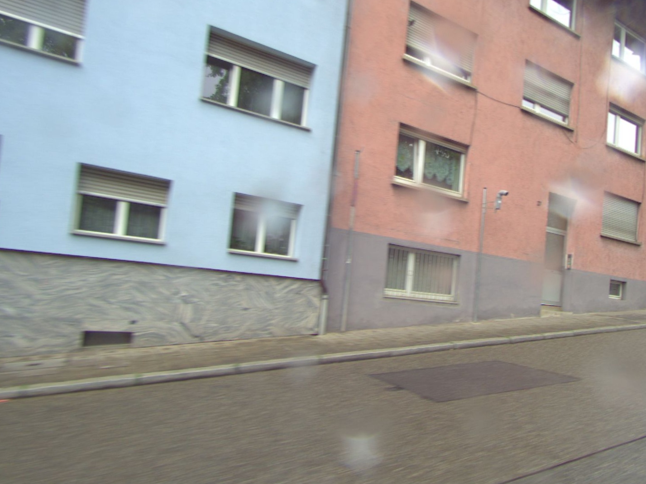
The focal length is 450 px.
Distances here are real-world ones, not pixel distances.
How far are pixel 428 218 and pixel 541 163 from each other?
4.35 meters

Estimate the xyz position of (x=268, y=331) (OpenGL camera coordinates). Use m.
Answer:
(-1.02, -1.62, -8.45)

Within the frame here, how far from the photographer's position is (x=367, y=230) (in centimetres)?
956

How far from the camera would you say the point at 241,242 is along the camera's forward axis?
8.61 m

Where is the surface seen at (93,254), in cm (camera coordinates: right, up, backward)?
(-354, -20, -721)

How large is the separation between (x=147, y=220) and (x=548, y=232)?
434 inches

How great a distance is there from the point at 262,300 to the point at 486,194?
20.9 ft

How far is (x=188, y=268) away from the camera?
7841mm

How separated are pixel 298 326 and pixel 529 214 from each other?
7308 millimetres

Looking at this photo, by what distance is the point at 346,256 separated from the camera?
30.3 feet

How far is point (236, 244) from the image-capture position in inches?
333

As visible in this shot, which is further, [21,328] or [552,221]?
[552,221]

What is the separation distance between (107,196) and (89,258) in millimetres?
1026

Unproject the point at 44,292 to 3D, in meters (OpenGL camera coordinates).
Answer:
(-4.16, -0.73, -7.02)

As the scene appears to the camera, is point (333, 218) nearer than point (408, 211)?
Yes

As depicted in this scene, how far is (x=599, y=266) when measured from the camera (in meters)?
13.3

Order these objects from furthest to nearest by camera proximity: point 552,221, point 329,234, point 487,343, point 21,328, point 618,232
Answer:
point 618,232
point 552,221
point 329,234
point 487,343
point 21,328

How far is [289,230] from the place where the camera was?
8.91m

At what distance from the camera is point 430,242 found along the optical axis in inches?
406

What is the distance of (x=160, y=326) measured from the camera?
761 centimetres

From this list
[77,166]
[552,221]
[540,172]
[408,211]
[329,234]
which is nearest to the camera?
[77,166]

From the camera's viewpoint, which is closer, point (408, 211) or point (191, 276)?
point (191, 276)

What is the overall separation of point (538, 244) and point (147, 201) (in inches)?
391
